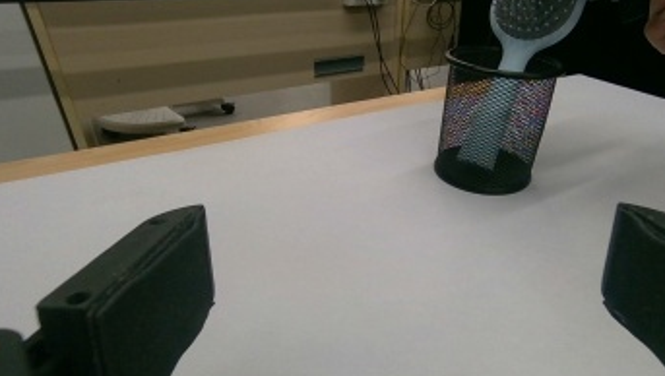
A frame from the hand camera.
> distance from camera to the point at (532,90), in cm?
approx. 29.2 cm
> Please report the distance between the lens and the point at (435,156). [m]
approx. 0.395 m
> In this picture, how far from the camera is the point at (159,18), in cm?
approx. 125.4 cm
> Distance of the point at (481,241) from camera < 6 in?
no
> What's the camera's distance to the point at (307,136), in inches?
approx. 17.2 in
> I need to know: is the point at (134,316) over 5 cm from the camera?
yes
